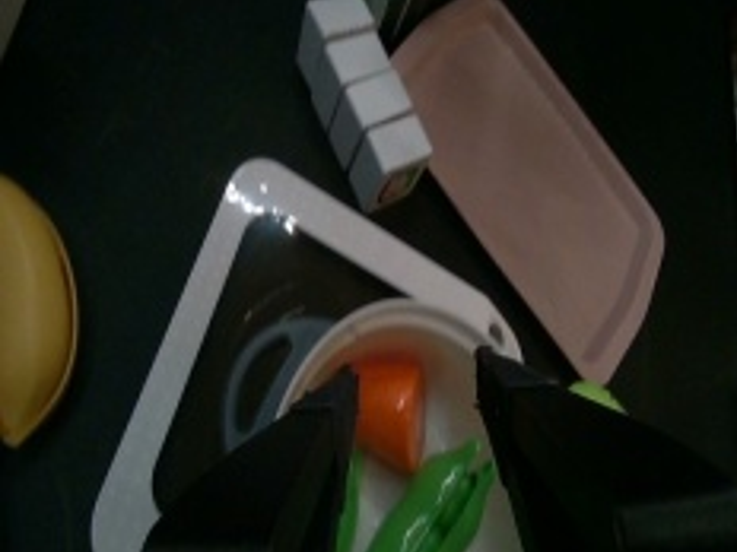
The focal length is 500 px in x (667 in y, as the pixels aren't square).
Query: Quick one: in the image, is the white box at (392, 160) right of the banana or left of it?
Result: right
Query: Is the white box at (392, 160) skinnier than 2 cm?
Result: no
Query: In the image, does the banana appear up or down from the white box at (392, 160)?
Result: down
